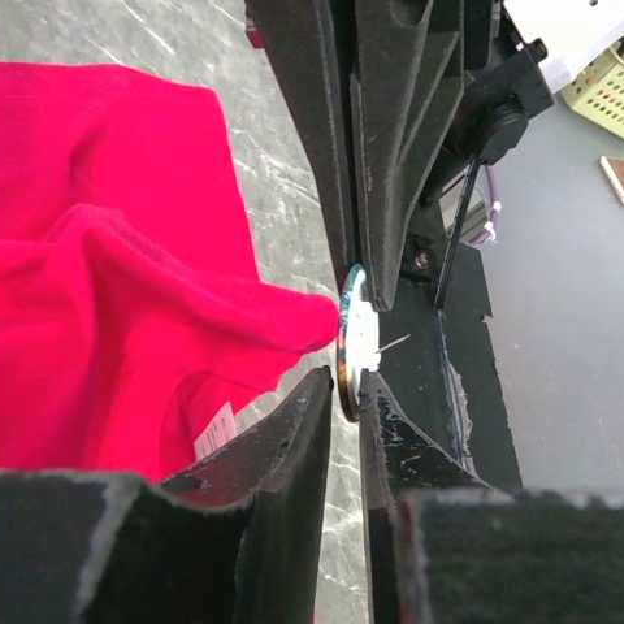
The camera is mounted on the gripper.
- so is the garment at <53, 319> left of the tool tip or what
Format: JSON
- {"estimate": true}
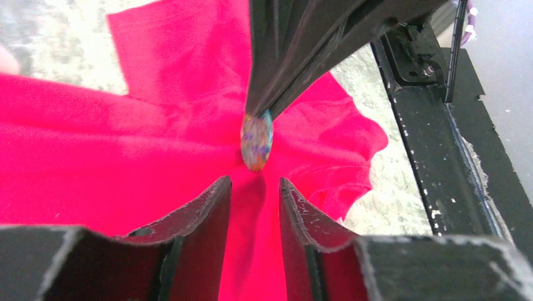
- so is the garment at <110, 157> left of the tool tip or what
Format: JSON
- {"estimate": true}
